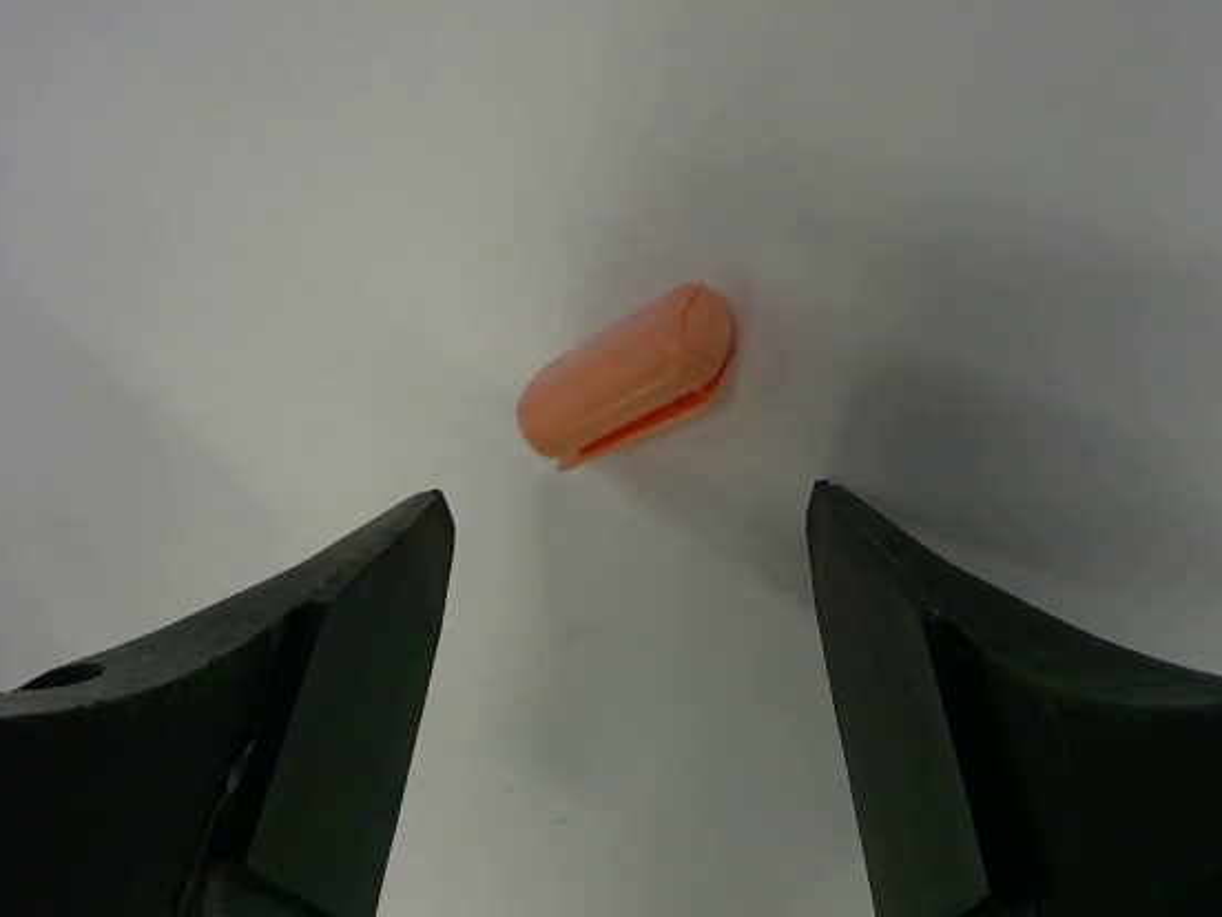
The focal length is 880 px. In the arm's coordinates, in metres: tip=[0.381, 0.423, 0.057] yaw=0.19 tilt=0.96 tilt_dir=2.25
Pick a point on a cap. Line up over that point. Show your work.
Cap: pixel (627, 373)
Where the gripper would land: (696, 485)
Gap right in the picture ~ -0.006 m
Gap up in the picture ~ 0.023 m
Picture right, in the arm's axes = (cos(yaw), sin(yaw)) = (cos(0.19), sin(0.19)) = (0.982, 0.189)
Picture up, in the arm's axes = (-sin(yaw), cos(yaw)) = (-0.189, 0.982)
Move = gap right * picture right + gap up * picture up = -0.006 * (0.982, 0.189) + 0.023 * (-0.189, 0.982) = (-0.010, 0.021) m
Goal = tip + move = (0.381, 0.423) + (-0.010, 0.021) = (0.371, 0.444) m
Distance to move = sqrt((-0.010)**2 + 0.021**2) = 0.023 m
Lined up before moving (within 0.02 m)? 0.023 >= 0.02, so no
